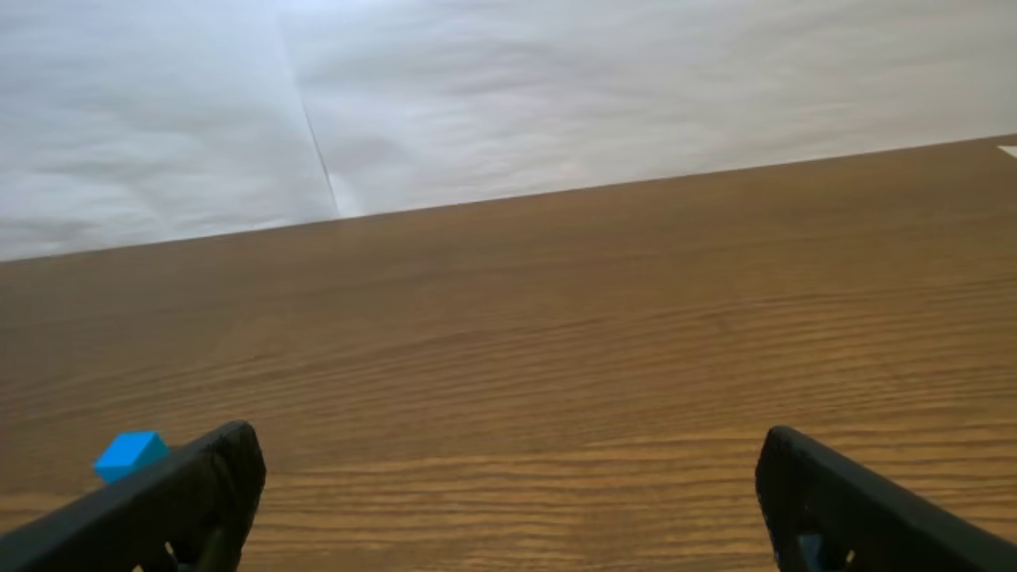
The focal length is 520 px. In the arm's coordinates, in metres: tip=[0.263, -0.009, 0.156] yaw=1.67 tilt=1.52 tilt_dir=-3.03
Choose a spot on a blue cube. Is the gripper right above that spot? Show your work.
Blue cube: at (131, 455)
Spot straight below the gripper: below the image
Offset right in the image ≈ -0.255 m
Offset up in the image ≈ 0.145 m
Image right, in the arm's axes = (cos(yaw), sin(yaw)) = (cos(1.67), sin(1.67)) = (-0.099, 0.995)
Image up, in the arm's axes = (-sin(yaw), cos(yaw)) = (-0.995, -0.099)
Move = offset right × image right + offset up × image up = -0.255 × (-0.099, 0.995) + 0.145 × (-0.995, -0.099) = (-0.119, -0.268) m
Target = tip + move = (0.263, -0.009) + (-0.119, -0.268) = (0.144, -0.277) m
Distance to move = √((-0.119)² + (-0.268)²) = 0.293 m
Lined up (within 0.02 m)? 0.293 ≥ 0.02, so no
